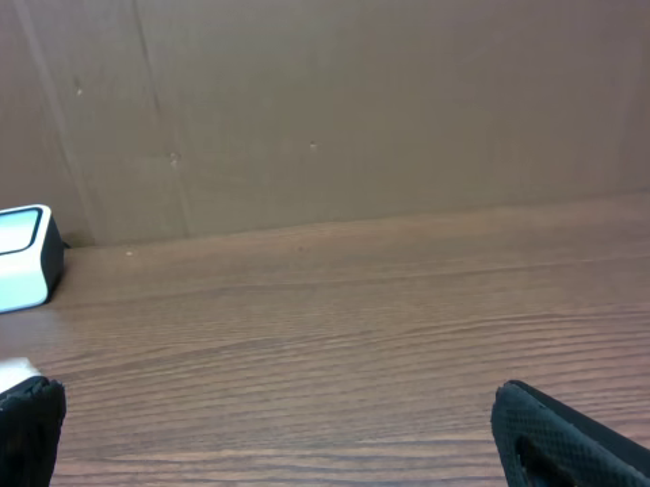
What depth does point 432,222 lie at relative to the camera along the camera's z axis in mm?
623

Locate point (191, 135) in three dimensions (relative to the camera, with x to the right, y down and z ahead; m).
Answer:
(-0.181, -0.146, 0.582)

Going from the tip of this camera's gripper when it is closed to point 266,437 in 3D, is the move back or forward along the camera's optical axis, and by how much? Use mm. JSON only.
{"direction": "forward", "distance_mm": 214}

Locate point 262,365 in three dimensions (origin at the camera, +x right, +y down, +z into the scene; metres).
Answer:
(-0.055, 0.106, 0.377)

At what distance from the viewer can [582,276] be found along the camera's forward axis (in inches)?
18.59

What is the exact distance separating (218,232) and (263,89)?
21.5cm

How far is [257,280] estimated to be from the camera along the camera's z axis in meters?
0.51

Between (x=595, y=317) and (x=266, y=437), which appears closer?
(x=266, y=437)

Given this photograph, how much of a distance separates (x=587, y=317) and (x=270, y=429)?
0.30 m

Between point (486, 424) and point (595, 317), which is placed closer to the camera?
point (486, 424)

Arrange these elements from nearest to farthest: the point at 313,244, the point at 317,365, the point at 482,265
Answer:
the point at 317,365, the point at 482,265, the point at 313,244

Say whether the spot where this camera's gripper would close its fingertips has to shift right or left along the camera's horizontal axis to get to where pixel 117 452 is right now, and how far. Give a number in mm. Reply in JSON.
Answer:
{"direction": "left", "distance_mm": 140}

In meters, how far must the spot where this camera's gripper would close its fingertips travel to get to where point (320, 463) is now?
0.22

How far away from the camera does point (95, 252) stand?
0.62 meters

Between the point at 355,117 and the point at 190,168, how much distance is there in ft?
0.78

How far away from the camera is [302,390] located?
0.35m

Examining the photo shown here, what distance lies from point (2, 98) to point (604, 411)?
0.72 metres

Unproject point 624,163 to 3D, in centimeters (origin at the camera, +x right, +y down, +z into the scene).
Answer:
(42.3, -11.4, 65.6)

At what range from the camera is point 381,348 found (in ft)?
1.28

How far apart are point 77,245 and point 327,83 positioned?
44.1cm

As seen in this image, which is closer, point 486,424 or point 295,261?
point 486,424

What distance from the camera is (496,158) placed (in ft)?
2.08

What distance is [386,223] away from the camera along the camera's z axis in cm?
63.0

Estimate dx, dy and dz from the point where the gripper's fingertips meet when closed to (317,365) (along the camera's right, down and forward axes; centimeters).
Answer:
(0.2, 6.9, 27.9)

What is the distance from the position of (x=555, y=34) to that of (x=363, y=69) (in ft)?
0.80

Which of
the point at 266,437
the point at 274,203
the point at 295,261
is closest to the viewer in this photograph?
the point at 266,437

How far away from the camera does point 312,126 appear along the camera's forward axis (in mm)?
592
